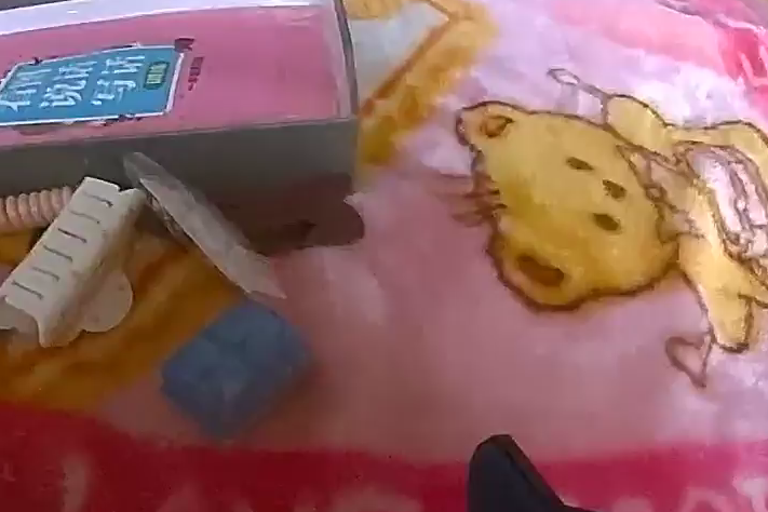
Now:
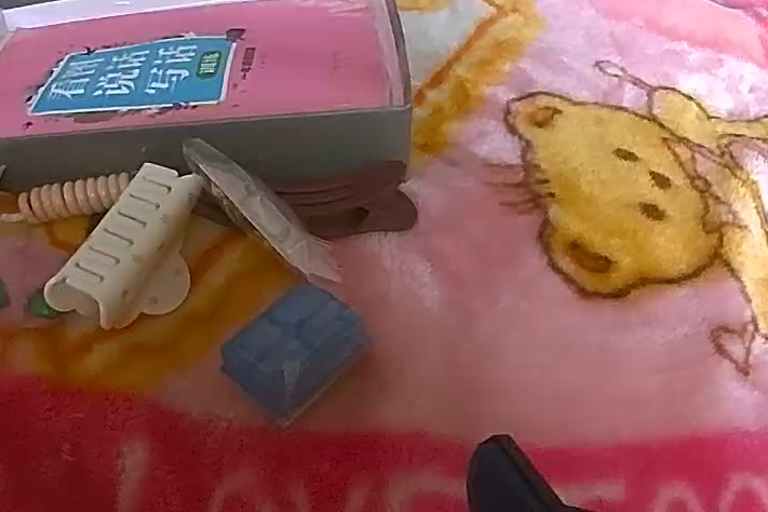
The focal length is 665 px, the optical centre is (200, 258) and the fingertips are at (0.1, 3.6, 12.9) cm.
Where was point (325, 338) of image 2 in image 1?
[267, 355]
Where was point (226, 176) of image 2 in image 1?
[166, 191]
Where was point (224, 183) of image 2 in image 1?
[164, 197]
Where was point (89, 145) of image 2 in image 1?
[32, 158]
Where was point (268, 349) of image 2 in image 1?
[209, 367]
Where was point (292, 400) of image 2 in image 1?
[233, 418]
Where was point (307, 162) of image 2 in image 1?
[250, 175]
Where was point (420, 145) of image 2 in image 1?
[368, 156]
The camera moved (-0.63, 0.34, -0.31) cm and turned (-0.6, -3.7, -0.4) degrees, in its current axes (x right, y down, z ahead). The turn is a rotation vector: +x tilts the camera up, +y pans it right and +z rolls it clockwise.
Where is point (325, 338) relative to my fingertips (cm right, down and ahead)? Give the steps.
Match in image 1: (267, 355)
Lens distortion: too large to triangulate
Depth ≈ 21.3 cm
Right of the camera = (x - centre x) * depth / focal length = (325 - 200) * 21.3 / 665 = 4.0 cm
Down from the camera = (y - centre y) * depth / focal length = (338 - 258) * 21.3 / 665 = 2.6 cm
Offset = (right, down, depth) - fingertips = (4.0, 2.6, 21.3) - (0.1, 3.6, 12.9) = (3.9, -1.0, 8.4) cm
Between the fingers? no
